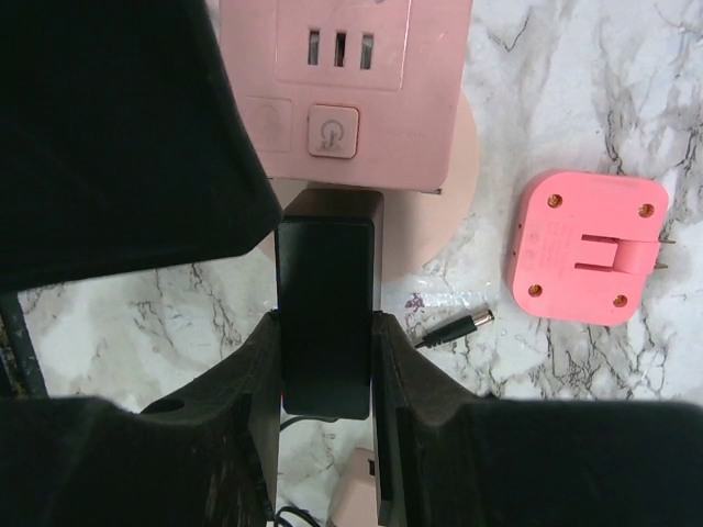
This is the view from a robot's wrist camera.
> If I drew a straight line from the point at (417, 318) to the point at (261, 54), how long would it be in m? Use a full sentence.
Between the point at (417, 318) and the point at (261, 54), the distance is 0.147m.
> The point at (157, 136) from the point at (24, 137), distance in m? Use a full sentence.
The straight-line distance between the point at (157, 136) and the point at (24, 137) is 0.016m.
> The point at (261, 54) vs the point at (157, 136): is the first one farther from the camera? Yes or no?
Yes
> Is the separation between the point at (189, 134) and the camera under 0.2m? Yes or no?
Yes
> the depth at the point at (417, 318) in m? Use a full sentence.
From where the picture was taken, the point at (417, 318) is about 0.216m away.
